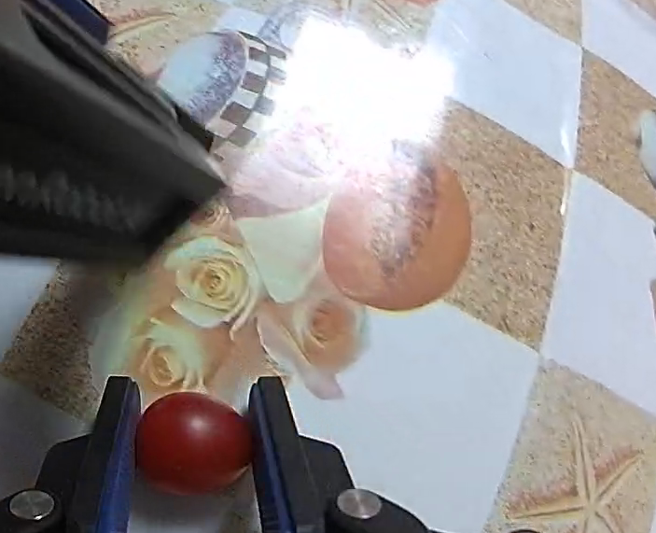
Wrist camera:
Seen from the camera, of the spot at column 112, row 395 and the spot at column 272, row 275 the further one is the spot at column 272, row 275.
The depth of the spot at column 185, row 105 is 0.154 m.
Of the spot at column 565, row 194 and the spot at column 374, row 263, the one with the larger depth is the spot at column 565, row 194.
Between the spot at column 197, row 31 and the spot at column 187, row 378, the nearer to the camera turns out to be the spot at column 187, row 378.
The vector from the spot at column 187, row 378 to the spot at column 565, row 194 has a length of 0.131 m.
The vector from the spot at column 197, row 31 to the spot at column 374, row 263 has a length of 0.090 m.
